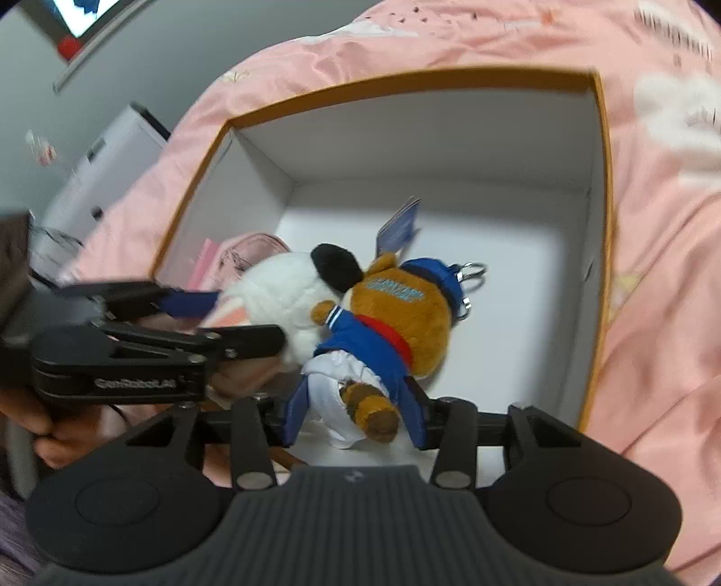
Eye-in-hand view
Query: I'd like the distance from the camera to the surface at column 313, row 161.
Result: around 30.8 cm
Query: How far off is the surface at column 531, row 328 from whoever took this picture?
Result: around 20.7 cm
Query: Would you say the surface at column 444, row 188 is behind the surface at column 508, row 266, depth-wise, from the camera's view?
Result: yes
Query: Less than 34 cm from the camera: is that where the surface at column 149, row 260 is?
Result: yes
Query: Guess how far the surface at column 422, row 288 is from the lens.
Result: around 19.1 cm
Query: How far is the surface at column 307, row 30 from the surface at column 444, row 188?
Result: around 138.5 cm
Query: How far is the surface at column 422, row 288 from the surface at column 313, row 161?
Result: around 19.1 cm
Query: Give me the depth of the surface at column 307, row 30.
Result: around 110.0 cm
